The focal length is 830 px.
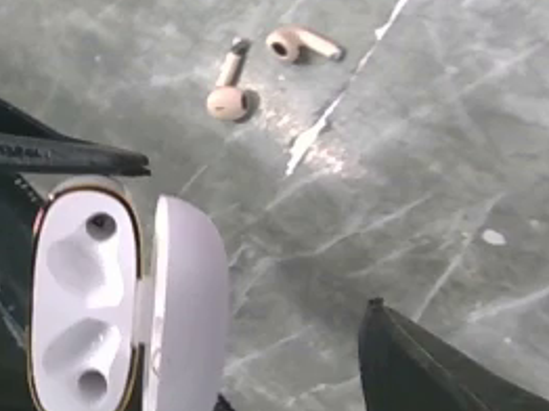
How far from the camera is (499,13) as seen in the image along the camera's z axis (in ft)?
1.038

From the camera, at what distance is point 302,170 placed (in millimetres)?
357

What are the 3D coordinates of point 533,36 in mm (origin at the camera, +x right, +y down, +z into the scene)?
(92, -61, 310)

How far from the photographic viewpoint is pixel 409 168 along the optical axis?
33.3 centimetres

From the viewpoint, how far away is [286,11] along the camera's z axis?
361 millimetres

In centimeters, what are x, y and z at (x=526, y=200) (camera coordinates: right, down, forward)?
(9.1, -0.2, 31.1)

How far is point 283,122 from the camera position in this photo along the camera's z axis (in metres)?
0.361

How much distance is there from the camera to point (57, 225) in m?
0.164

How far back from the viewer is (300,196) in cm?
35.6

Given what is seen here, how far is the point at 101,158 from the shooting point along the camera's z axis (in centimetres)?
18.0

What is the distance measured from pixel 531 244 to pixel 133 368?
190 millimetres

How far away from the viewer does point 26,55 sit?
1.448 ft

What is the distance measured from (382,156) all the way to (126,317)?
19.4 cm

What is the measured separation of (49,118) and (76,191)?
282 millimetres

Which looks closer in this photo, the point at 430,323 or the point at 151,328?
the point at 151,328

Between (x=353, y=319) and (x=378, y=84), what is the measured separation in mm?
96

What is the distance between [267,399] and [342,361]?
0.137 ft

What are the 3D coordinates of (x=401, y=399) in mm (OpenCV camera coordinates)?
(18, 29, 124)

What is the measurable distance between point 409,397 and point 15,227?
36.1cm
